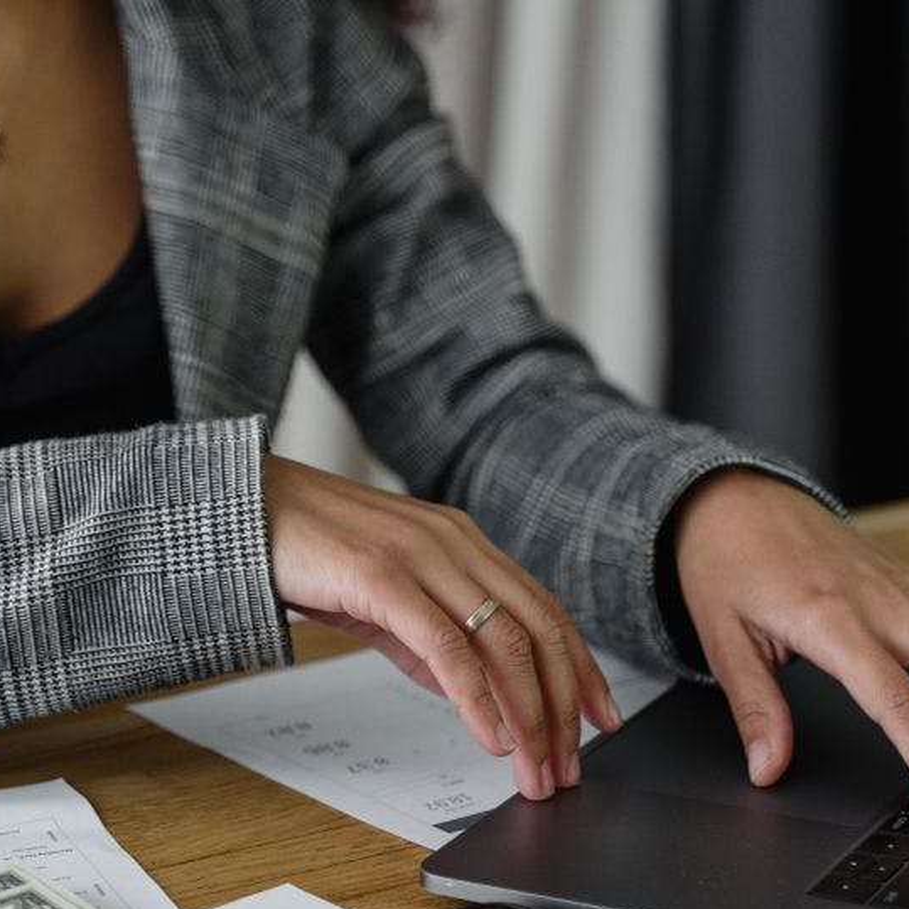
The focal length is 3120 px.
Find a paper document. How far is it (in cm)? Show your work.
Pixel: (366, 739)
Endpoints: (130, 707), (656, 695)
Apparent size = √((656 − 130)² + (707 − 695)²) = 526 px
True size ≈ 17.4 cm
Distance from the camera = focal length × true size / apparent size = 3120 × 17.4 / 526 = 103.2 cm
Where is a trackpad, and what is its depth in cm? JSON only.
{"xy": [717, 758], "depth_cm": 97.7}
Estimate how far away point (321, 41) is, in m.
1.28
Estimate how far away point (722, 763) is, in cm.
97.2
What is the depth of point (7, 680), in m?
0.98
